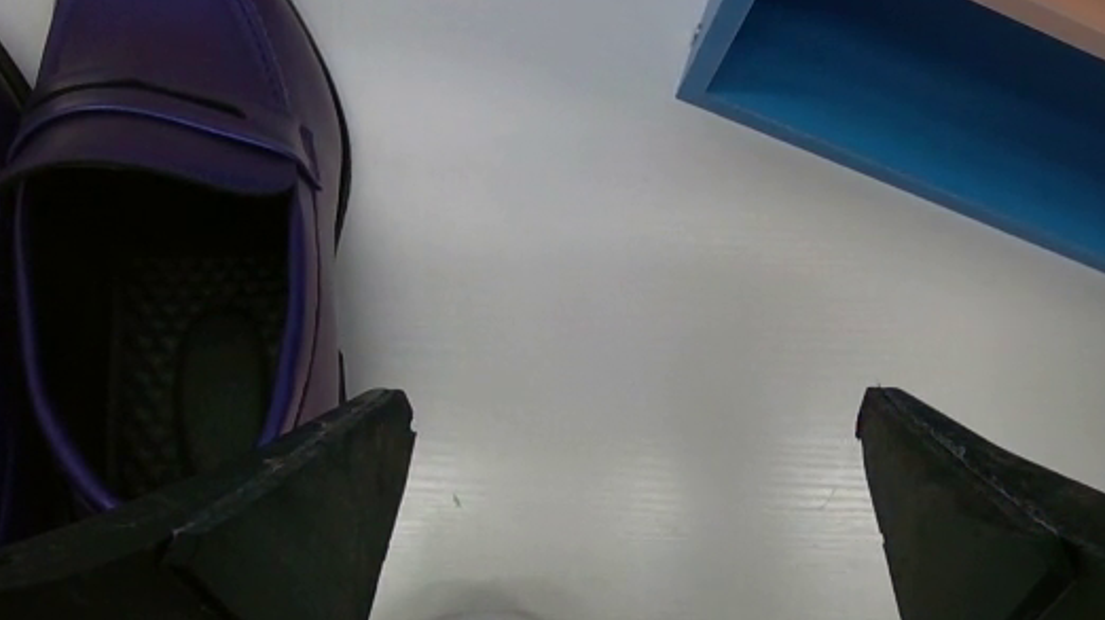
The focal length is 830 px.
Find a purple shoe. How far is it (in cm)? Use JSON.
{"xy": [178, 174], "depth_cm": 25.5}
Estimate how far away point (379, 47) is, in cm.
38.0
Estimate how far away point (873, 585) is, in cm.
36.4
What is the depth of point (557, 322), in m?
0.36
